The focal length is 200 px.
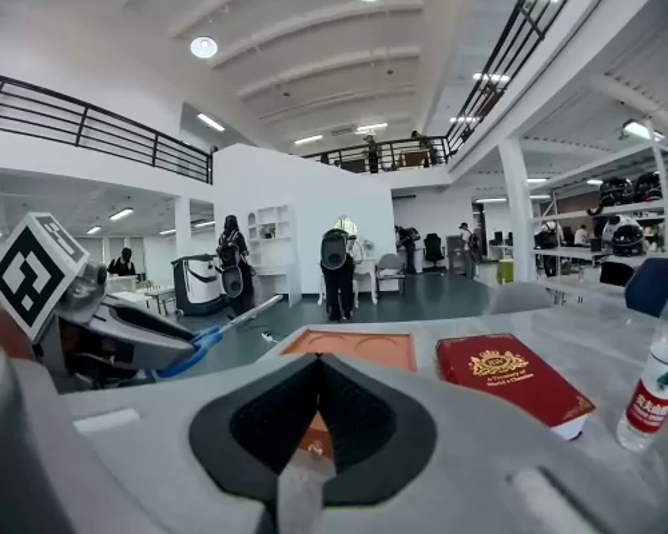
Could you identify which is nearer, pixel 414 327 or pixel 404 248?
pixel 414 327

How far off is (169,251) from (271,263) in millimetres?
3326

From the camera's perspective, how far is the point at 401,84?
4.03m

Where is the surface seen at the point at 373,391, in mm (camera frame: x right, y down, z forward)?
(15, 48, 71)

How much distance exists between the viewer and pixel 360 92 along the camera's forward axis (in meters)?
4.34

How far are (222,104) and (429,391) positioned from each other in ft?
21.20

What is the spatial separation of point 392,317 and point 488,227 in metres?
4.05

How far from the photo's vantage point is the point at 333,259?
2311 millimetres

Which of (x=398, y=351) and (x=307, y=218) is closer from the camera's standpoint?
(x=398, y=351)

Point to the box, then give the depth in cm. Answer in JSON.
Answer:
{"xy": [350, 350], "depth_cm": 38.0}

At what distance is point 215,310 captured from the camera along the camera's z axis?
323.8cm

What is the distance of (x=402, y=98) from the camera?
14.483ft

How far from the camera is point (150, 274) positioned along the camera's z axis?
4.52m

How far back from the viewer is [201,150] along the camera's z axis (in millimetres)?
3757

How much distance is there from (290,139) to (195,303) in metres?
5.41

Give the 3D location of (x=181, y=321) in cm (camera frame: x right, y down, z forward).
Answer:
(-253.1, 94.3, 280.5)

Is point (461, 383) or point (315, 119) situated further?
point (315, 119)

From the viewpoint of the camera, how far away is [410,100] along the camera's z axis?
441.5 cm
